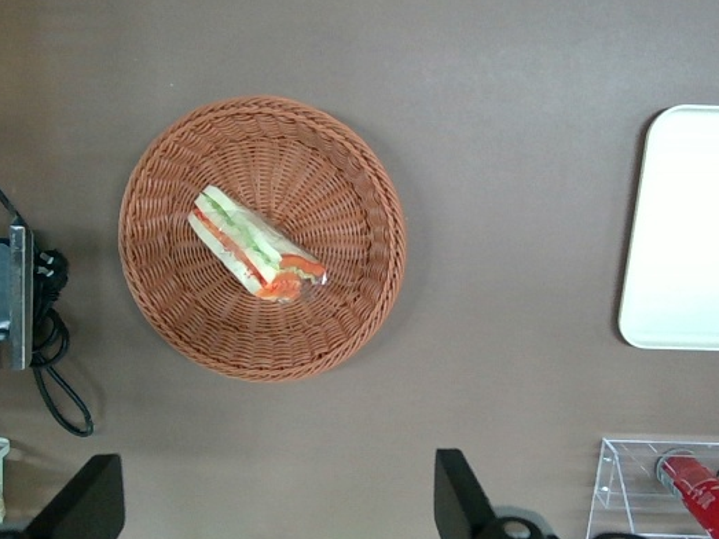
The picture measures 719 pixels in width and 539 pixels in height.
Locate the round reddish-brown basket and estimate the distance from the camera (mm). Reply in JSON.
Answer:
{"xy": [351, 180], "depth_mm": 560}

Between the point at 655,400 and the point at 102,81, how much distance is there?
720 mm

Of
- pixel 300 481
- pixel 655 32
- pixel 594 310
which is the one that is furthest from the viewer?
pixel 300 481

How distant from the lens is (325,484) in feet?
2.172

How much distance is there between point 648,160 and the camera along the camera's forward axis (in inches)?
22.49

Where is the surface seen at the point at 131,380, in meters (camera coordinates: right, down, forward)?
(-0.274, 0.133, 0.634)

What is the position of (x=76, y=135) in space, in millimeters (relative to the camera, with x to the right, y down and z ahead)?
(-306, -145, 572)

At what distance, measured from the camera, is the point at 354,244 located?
58.3 cm

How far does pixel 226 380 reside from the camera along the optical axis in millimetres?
633

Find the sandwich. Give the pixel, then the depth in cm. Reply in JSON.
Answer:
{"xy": [256, 246], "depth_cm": 48.6}

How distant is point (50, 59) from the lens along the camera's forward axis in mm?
555

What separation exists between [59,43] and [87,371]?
0.368 m

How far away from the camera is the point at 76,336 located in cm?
62.2

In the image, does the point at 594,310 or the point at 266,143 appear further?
the point at 594,310

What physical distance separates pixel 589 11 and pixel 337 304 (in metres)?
0.397

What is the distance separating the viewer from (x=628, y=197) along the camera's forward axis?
581mm

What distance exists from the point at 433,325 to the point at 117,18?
470 millimetres

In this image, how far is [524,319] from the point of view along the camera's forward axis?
0.613m
